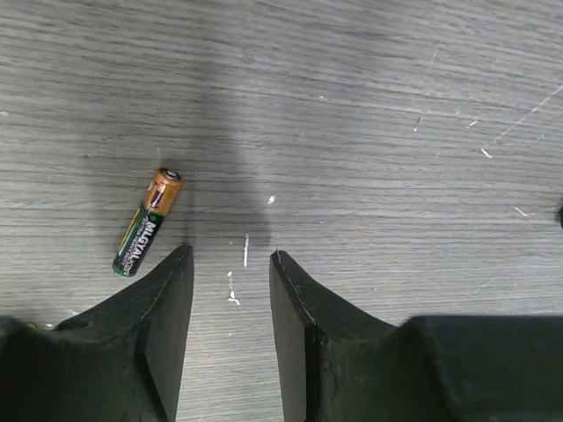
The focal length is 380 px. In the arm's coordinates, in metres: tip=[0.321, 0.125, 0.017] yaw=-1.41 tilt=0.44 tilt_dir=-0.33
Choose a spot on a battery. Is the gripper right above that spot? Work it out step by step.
Battery: at (147, 221)
Spot straight below the gripper: (226, 246)
Offset right in the picture ~ -0.030 m
Offset up in the picture ~ 0.018 m
Picture right, in the arm's axes = (cos(yaw), sin(yaw)) = (cos(-1.41), sin(-1.41)) = (0.160, -0.987)
Picture up, in the arm's axes = (-sin(yaw), cos(yaw)) = (0.987, 0.160)
Move = offset right * picture right + offset up * picture up = -0.030 * (0.160, -0.987) + 0.018 * (0.987, 0.160) = (0.013, 0.032) m
Target = tip + move = (0.321, 0.125) + (0.013, 0.032) = (0.334, 0.157) m
Distance to move = sqrt(0.013**2 + 0.032**2) = 0.035 m
Lined up (within 0.02 m)? 0.035 >= 0.02, so no
